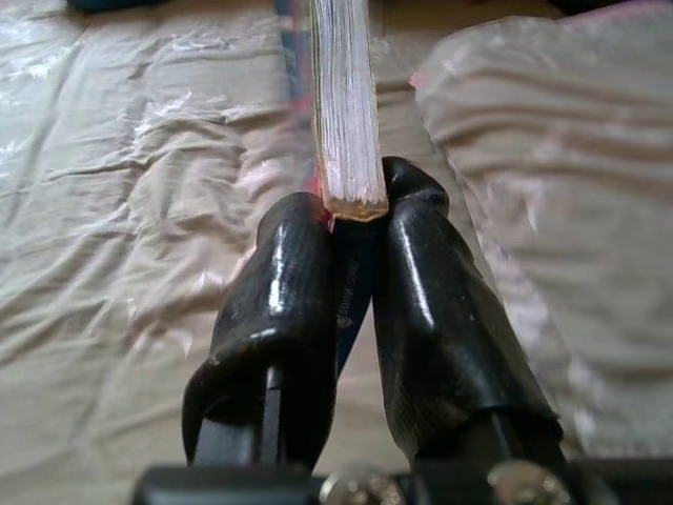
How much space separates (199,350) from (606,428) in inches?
13.39

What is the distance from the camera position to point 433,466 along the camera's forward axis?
0.057m

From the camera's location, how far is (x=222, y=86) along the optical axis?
27.54 inches

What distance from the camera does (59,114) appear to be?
26.60 inches

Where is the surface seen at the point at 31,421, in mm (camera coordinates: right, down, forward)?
(-269, 153, 373)

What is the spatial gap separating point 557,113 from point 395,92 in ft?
0.960

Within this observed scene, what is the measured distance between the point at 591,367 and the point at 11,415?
0.485 m

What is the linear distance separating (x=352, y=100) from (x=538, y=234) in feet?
1.061

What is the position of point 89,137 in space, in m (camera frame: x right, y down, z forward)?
(-0.369, -0.170, 0.634)

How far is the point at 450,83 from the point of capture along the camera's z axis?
50.5 cm

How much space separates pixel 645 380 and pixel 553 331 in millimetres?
68

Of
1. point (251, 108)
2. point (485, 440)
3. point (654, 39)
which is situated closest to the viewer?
point (485, 440)

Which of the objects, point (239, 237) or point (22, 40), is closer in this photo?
point (239, 237)

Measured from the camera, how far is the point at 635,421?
0.261m

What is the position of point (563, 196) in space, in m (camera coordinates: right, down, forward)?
(0.202, -0.046, 0.364)

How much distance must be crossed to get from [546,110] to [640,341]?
0.823 feet

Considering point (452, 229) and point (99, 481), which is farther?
point (99, 481)

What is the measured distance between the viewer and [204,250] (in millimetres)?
482

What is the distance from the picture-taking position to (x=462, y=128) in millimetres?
472

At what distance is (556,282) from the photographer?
13.08 inches

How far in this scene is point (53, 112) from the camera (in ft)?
2.232

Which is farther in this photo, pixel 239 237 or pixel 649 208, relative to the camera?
pixel 239 237

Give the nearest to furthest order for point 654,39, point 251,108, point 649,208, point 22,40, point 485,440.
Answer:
point 485,440 → point 649,208 → point 654,39 → point 251,108 → point 22,40
